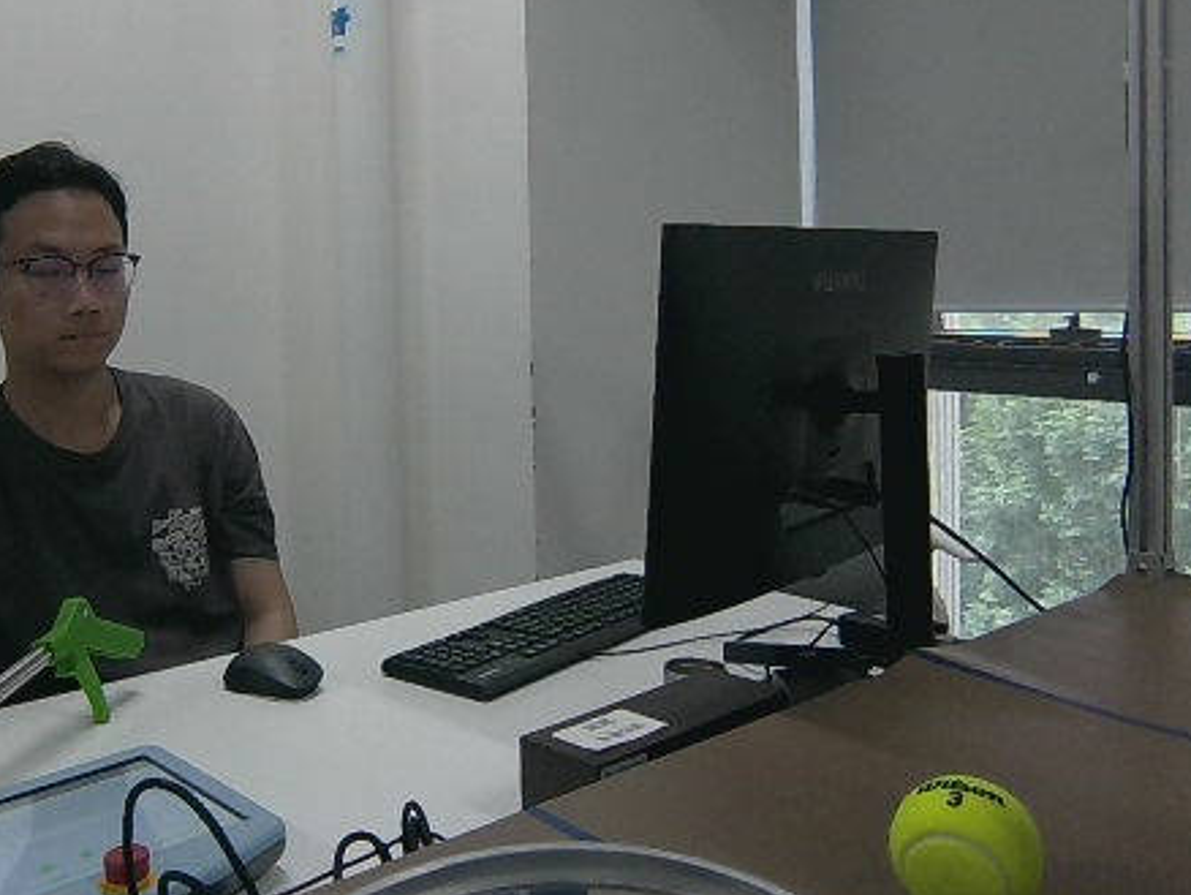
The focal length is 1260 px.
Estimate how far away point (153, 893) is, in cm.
79.6
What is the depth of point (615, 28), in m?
2.520
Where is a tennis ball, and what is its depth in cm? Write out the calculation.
Location: (963, 839)
Endpoints: (890, 850), (1042, 850)
Apparent size = 1042 - 890 = 152 px
Real size: about 6.8 cm
Distance = focal length * real size / apparent size = 1260 * 6.8 / 152 = 56.4 cm
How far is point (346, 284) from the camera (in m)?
2.560
